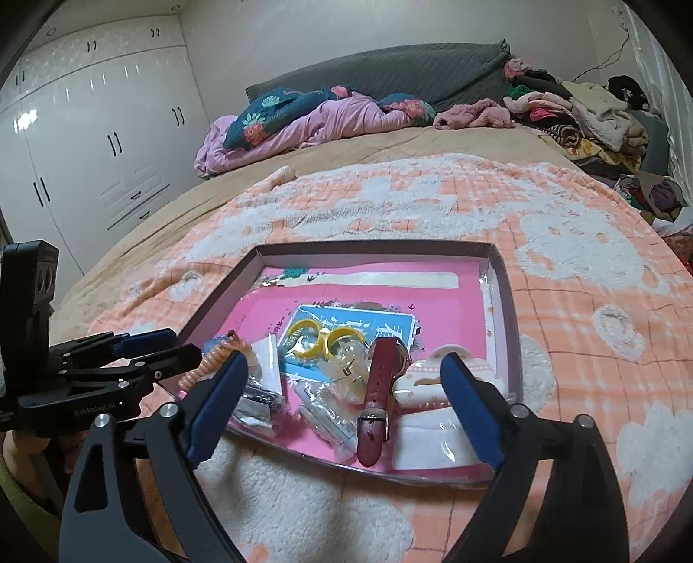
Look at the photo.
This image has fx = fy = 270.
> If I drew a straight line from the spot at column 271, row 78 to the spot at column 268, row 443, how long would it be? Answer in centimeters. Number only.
266.5
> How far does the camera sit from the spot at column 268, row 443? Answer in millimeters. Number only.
139
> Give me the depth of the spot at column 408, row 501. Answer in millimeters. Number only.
126
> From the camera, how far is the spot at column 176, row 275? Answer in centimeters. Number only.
40.2
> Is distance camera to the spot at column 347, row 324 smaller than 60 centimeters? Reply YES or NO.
YES
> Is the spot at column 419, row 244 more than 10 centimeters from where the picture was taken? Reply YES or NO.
YES
